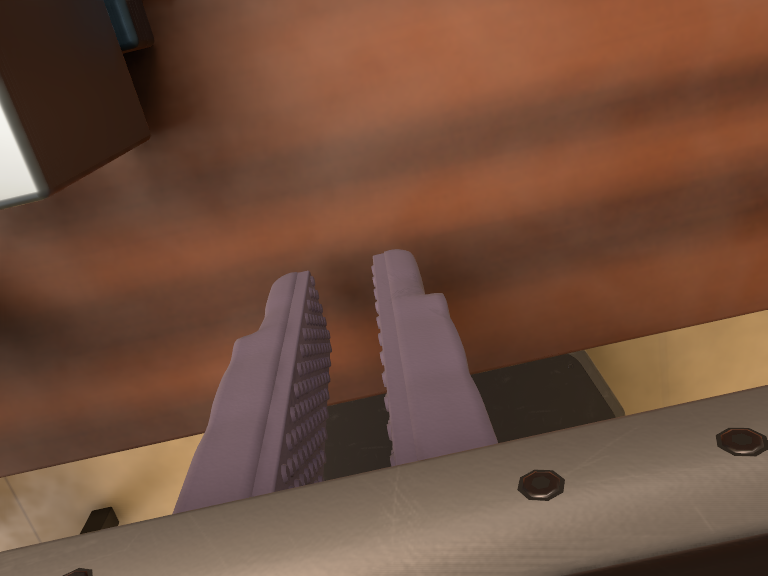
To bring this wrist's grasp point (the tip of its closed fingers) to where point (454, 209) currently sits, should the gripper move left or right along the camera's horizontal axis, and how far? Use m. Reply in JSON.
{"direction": "right", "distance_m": 0.032}

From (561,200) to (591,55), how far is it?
44mm

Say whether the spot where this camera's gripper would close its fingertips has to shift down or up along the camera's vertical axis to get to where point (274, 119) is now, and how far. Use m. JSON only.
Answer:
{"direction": "up", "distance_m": 0.054}

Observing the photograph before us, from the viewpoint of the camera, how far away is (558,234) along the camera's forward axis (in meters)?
0.21

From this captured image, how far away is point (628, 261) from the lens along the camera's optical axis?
21.7 cm

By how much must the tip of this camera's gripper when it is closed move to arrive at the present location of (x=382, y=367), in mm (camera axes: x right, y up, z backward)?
(9, -24, -42)

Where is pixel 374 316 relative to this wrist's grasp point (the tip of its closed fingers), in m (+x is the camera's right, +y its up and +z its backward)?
(0.006, -0.006, -0.034)

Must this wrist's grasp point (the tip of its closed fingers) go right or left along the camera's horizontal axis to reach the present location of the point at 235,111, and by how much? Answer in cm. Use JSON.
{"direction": "left", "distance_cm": 3.5}

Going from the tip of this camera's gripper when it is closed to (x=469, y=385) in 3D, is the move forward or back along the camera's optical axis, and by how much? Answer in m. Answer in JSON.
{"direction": "back", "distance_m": 0.078}

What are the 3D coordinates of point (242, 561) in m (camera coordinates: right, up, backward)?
(-0.014, -0.028, -0.066)

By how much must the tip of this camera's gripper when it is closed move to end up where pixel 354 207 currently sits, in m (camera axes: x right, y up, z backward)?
(0.000, 0.029, -0.020)

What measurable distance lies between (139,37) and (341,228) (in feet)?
0.26

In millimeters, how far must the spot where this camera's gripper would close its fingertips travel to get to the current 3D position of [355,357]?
45

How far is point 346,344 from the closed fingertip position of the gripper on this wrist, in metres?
0.04

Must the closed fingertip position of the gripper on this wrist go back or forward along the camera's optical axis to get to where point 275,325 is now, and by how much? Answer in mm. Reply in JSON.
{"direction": "back", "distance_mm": 38}

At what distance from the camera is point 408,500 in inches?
2.73

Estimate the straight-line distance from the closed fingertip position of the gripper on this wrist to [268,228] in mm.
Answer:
41

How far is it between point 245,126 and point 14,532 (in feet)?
4.34

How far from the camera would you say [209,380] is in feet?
0.74

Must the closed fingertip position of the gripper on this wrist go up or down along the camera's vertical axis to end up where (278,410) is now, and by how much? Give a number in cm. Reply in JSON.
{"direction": "down", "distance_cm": 1.8}
